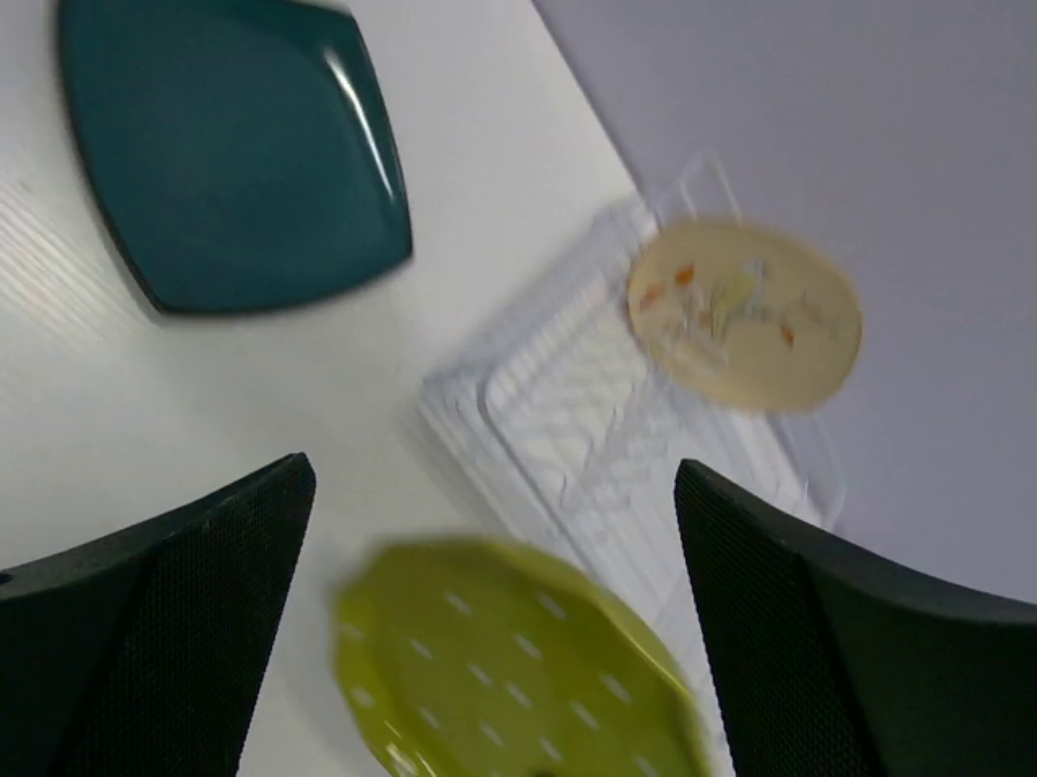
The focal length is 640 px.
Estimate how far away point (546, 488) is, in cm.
54.1
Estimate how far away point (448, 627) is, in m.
0.303
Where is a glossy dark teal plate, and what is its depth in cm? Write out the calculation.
Position in the image: (232, 130)
Edge pixels: (86, 169), (386, 115)
Apparent size = sqrt((386 - 86)^2 + (169 - 115)^2) = 305 px
Real size: about 18.4 cm
Distance = focal length * real size / apparent size = 640 * 18.4 / 305 = 38.6 cm
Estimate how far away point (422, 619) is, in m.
0.309
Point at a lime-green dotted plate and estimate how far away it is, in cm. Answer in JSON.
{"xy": [488, 662], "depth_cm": 29.8}
